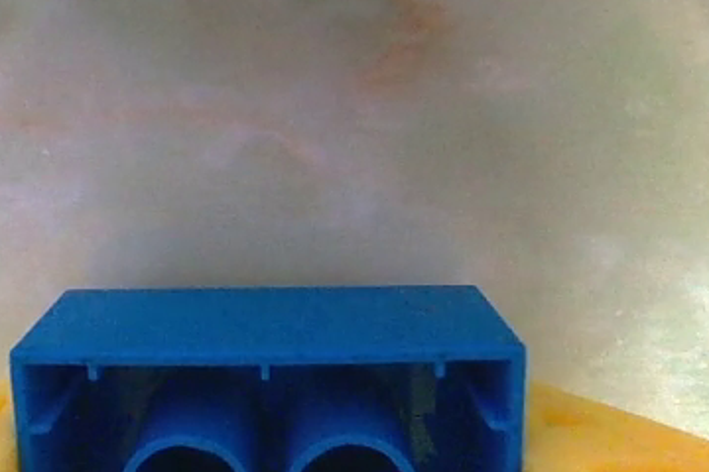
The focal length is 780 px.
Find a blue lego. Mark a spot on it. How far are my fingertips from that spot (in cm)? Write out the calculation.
Where the fingertips would meet: at (270, 368), depth ≈ 9.5 cm
Blue lego: at (229, 443), depth ≈ 7.5 cm
Ahead = object depth − fingertip depth = 7.5 − 9.5 = -2.0 cm
Right of the fingertips ≈ -0.4 cm
Down from the fingertips ≈ 0.1 cm
Distance = √(ahead² + right² + down²) = √((-2.0)² + (-0.4)² + 0.1²) = 2.0 cm
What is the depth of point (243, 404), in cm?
8.3
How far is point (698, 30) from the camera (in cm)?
8.9
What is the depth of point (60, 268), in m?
0.095
